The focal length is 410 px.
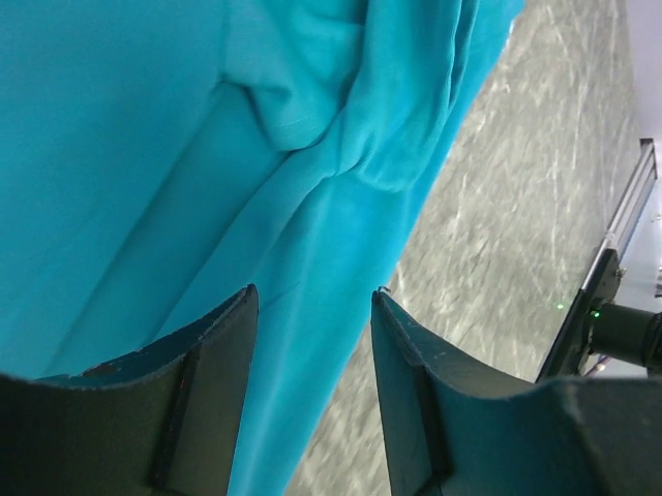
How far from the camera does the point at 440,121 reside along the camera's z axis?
0.227 meters

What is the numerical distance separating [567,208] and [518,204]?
0.351ft

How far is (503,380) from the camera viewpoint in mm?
71

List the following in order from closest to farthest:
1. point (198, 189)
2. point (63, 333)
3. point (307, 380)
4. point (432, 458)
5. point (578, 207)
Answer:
1. point (432, 458)
2. point (63, 333)
3. point (198, 189)
4. point (307, 380)
5. point (578, 207)

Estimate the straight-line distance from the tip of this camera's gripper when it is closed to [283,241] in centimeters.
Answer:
4.7

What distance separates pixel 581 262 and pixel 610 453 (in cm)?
51.2

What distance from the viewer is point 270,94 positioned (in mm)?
160

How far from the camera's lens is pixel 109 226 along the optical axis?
0.141 metres

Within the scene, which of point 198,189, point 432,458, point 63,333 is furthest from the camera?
point 198,189

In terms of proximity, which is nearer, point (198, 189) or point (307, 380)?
point (198, 189)

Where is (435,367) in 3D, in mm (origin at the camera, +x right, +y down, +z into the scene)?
(21, 23, 80)

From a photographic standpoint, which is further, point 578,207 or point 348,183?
point 578,207

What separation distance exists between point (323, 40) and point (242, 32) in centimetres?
4.9

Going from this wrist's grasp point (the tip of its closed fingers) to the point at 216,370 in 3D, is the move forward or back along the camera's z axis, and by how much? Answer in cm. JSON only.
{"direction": "back", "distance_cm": 5.1}

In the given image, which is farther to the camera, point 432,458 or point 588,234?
point 588,234

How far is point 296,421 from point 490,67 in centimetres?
25.0

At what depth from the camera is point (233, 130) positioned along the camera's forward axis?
6.61 inches

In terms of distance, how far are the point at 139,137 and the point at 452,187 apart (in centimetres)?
20.6

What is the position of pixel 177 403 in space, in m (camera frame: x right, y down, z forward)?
(-0.028, 0.028, 0.075)

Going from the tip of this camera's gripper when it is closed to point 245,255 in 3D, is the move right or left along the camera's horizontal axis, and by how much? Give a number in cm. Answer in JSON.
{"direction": "left", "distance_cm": 3.0}

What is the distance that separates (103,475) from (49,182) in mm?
107

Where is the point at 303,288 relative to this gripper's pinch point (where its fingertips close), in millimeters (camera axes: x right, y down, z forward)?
(-7, 1, 52)

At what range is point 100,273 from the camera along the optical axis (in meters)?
0.141

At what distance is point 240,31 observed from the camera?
0.149 meters

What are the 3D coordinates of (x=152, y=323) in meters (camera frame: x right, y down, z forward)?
(-0.070, 0.029, 0.160)

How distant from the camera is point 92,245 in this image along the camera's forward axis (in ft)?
0.455

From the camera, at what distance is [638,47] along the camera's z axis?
0.469 metres
